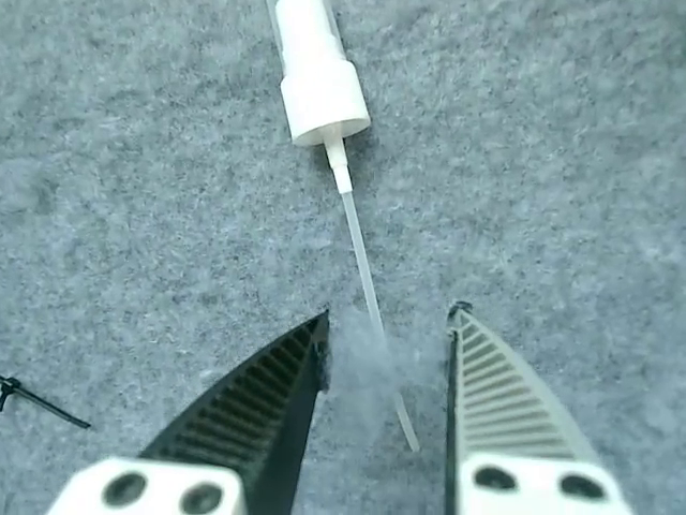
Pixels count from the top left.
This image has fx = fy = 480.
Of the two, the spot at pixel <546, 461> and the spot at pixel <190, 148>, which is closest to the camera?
the spot at pixel <546, 461>
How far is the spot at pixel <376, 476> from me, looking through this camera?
approximately 16.3cm
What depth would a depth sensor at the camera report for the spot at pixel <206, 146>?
approximately 15.6cm
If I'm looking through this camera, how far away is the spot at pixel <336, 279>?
approximately 15.5cm
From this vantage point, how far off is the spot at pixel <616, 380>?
approximately 14.6cm
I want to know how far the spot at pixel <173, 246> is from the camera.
approximately 16.2cm
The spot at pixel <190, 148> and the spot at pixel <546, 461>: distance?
approximately 13.3cm
